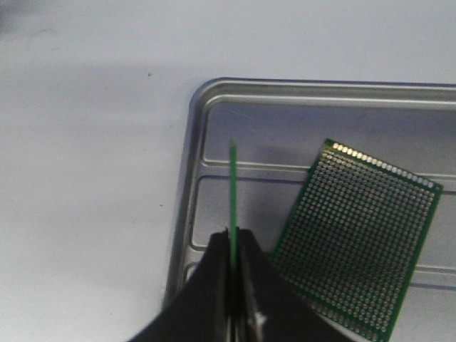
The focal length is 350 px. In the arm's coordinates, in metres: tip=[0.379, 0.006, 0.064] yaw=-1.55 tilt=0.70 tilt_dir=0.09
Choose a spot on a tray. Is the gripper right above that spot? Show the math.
Tray: pixel (279, 121)
Spot straight below the gripper: (241, 268)
Offset right in the image ≈ 0.024 m
Offset up in the image ≈ 0.077 m
Image right, in the arm's axes = (cos(yaw), sin(yaw)) = (cos(-1.55), sin(-1.55)) = (0.021, -1.000)
Image up, in the arm's axes = (-sin(yaw), cos(yaw)) = (1.000, 0.021)
Move = offset right * image right + offset up * image up = 0.024 * (0.021, -1.000) + 0.077 * (1.000, 0.021) = (0.078, -0.022) m
New position = tip + move = (0.379, 0.006) + (0.078, -0.022) = (0.457, -0.016) m
Length of the move = sqrt(0.078^2 + (-0.022)^2) = 0.081 m
Lined up (within 0.02 m)? 0.081 >= 0.02, so no
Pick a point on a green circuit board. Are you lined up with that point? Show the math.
Green circuit board: pixel (349, 246)
Spot straight below the gripper: (241, 268)
Offset right in the image ≈ 0.051 m
Offset up in the image ≈ 0.009 m
Image right, in the arm's axes = (cos(yaw), sin(yaw)) = (cos(-1.55), sin(-1.55)) = (0.021, -1.000)
Image up, in the arm's axes = (-sin(yaw), cos(yaw)) = (1.000, 0.021)
Move = offset right * image right + offset up * image up = 0.051 * (0.021, -1.000) + 0.009 * (1.000, 0.021) = (0.010, -0.051) m
New position = tip + move = (0.379, 0.006) + (0.010, -0.051) = (0.389, -0.045) m
Length of the move = sqrt(0.010^2 + (-0.051)^2) = 0.052 m
Lined up (within 0.02 m)? 0.052 >= 0.02, so no
